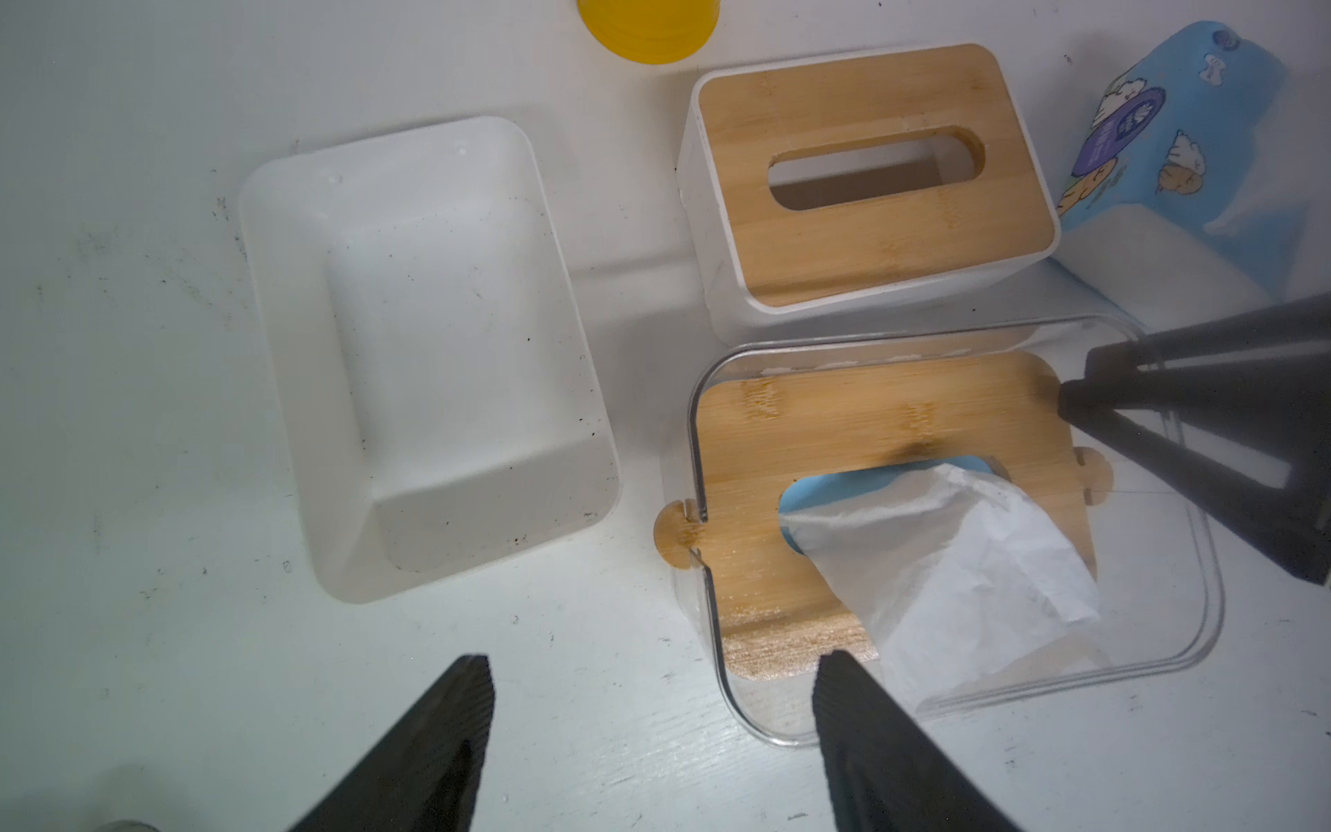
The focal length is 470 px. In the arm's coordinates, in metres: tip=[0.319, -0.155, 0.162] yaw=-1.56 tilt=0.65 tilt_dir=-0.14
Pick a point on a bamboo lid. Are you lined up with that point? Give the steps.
Bamboo lid: at (864, 424)
Where the gripper would land if lowered straight down: (624, 567)
Error right in the image ≈ 0.095 m
Error up in the image ≈ 0.061 m
Image right, in the arm's axes = (cos(yaw), sin(yaw)) = (cos(-1.56), sin(-1.56)) = (0.011, -1.000)
Image up, in the arm's axes = (-sin(yaw), cos(yaw)) = (1.000, 0.011)
Move = error right * image right + error up * image up = 0.095 * (0.011, -1.000) + 0.061 * (1.000, 0.011) = (0.062, -0.094) m
Target = tip + move = (0.319, -0.155) + (0.062, -0.094) = (0.381, -0.249) m
Distance to move = sqrt(0.062^2 + (-0.094)^2) = 0.113 m
Lined up (within 0.02 m)? 0.113 >= 0.02, so no
